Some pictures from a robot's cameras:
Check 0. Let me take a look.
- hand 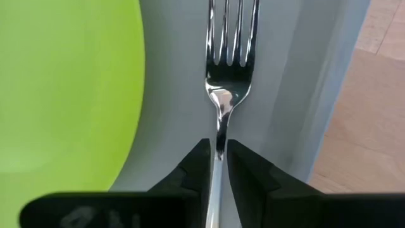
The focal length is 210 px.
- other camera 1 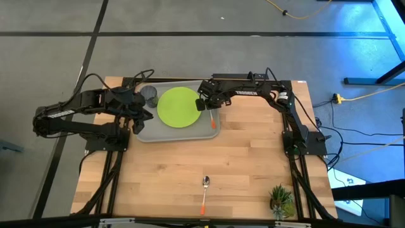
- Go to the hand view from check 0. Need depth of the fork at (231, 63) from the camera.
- About 110 millimeters.
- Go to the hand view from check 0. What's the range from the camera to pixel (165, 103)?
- 125 millimeters.
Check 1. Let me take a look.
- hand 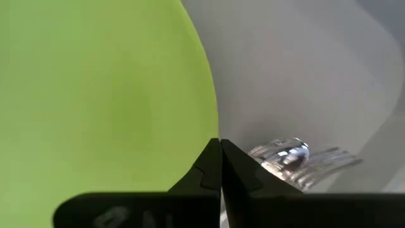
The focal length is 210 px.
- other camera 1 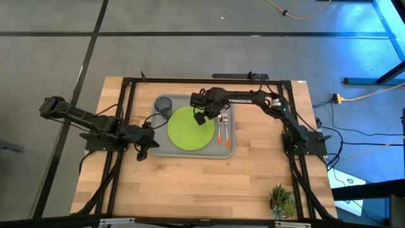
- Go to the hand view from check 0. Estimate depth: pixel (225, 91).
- Depth: 111 millimeters.
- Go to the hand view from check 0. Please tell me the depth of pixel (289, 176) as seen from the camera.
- Pixel (289, 176) sits about 66 millimeters away.
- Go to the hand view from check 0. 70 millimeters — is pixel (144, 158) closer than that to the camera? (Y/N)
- N.
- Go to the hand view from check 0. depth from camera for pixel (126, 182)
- Roughly 141 millimeters.
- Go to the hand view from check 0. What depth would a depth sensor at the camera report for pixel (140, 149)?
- Depth: 134 millimeters.
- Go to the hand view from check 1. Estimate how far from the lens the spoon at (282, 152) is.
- I'd say 129 millimeters.
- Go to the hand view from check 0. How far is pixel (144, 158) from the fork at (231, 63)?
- It comes to 82 millimeters.
